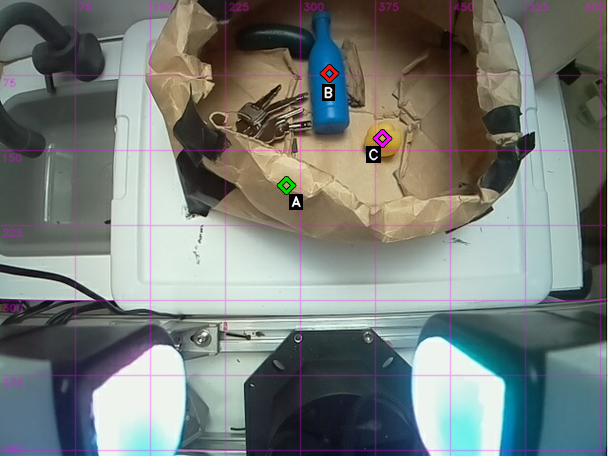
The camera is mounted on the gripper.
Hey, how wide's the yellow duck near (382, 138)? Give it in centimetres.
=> 3.4 centimetres
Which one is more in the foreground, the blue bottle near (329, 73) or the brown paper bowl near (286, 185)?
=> The brown paper bowl
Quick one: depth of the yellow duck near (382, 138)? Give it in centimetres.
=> 27.7 centimetres
